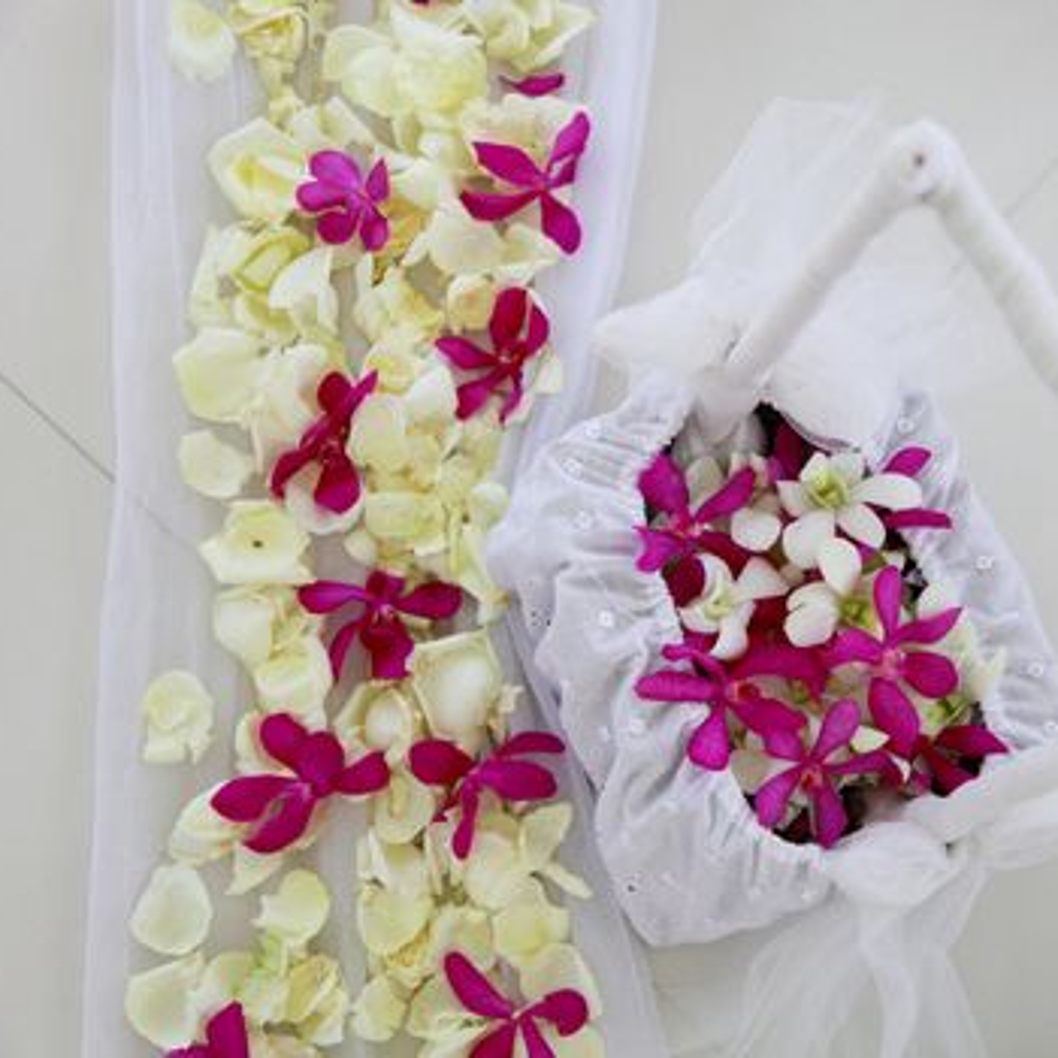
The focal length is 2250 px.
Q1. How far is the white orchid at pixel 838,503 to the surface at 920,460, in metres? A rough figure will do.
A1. 0.04

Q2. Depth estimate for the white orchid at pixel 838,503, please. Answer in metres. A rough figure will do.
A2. 0.87

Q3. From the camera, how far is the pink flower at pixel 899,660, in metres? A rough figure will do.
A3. 0.85

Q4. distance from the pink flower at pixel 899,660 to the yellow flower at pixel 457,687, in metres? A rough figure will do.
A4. 0.20

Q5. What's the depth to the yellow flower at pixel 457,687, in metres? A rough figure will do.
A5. 0.93

